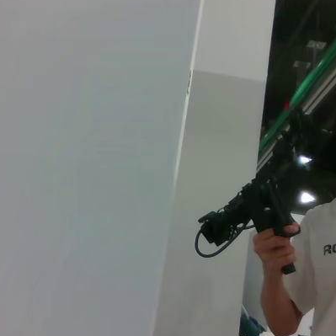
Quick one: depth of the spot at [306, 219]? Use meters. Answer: 1.25
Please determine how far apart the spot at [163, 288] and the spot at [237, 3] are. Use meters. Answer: 1.32
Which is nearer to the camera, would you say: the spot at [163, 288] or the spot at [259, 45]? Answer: spot at [163, 288]
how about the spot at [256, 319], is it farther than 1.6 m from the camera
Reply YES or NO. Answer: YES
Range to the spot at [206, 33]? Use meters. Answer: 2.28
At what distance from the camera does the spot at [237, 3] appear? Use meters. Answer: 2.34
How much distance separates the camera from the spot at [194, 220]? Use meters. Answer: 1.97
